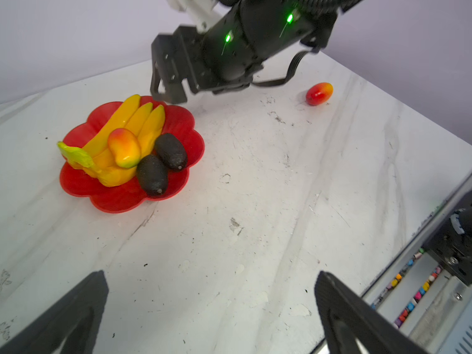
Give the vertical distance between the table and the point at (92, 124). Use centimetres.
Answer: It's 4.3 cm up.
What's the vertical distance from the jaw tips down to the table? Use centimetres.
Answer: I'd estimate 24.6 cm.
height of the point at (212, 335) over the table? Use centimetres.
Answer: It's 0.0 cm up.
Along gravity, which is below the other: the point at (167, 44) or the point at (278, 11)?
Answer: It's the point at (167, 44).
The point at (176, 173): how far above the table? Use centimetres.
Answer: It's 3.4 cm up.
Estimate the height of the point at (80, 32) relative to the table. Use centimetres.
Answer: Its height is 9.2 cm.
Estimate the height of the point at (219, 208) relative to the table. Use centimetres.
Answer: It's 0.0 cm up.
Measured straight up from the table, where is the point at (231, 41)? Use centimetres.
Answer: It's 25.3 cm up.
